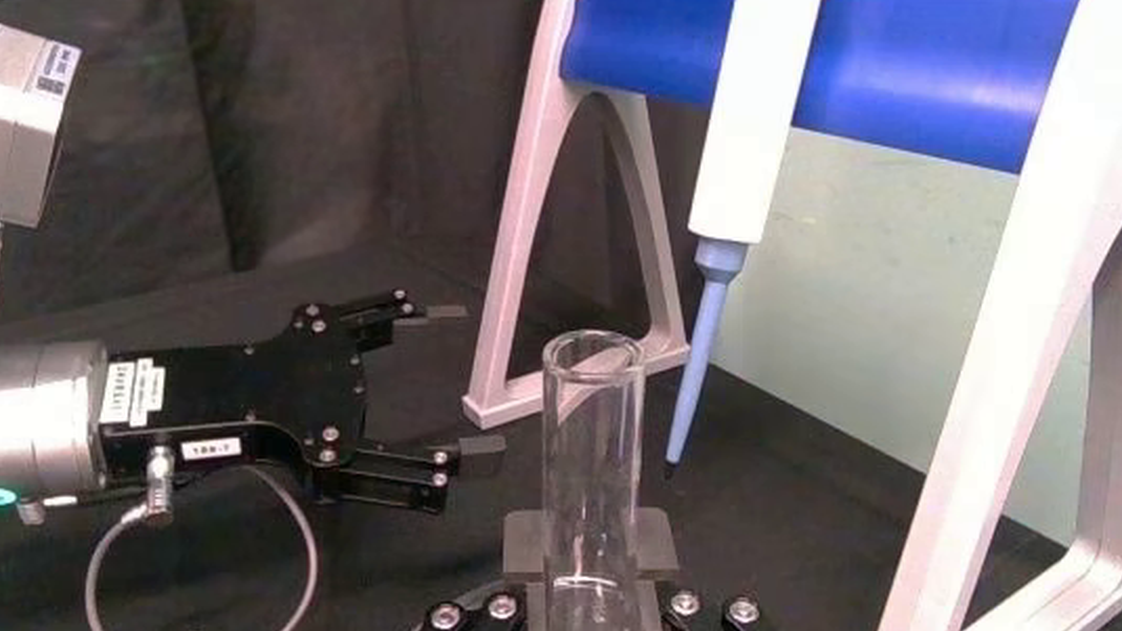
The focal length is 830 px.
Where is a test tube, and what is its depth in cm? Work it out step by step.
Position in the image: (588, 426)
Edge pixels: (544, 516), (634, 516)
Size in pixels = 634 − 544 = 90 px
Actual size ≈ 1.5 cm
Distance = focal length × actual size / size in pixels = 830 × 1.5 / 90 = 13.8 cm
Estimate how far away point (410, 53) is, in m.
0.76
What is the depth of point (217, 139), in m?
0.70
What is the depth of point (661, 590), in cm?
14.3
